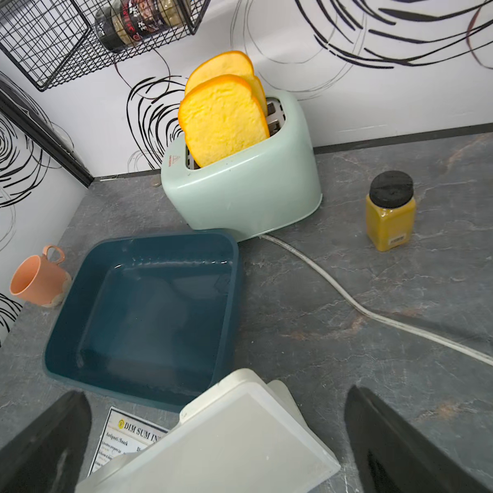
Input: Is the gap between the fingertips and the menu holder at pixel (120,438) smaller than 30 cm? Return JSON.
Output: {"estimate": false}
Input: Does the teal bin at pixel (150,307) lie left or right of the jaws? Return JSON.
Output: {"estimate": "left"}
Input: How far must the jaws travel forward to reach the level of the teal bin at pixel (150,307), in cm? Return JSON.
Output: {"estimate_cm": 34.9}
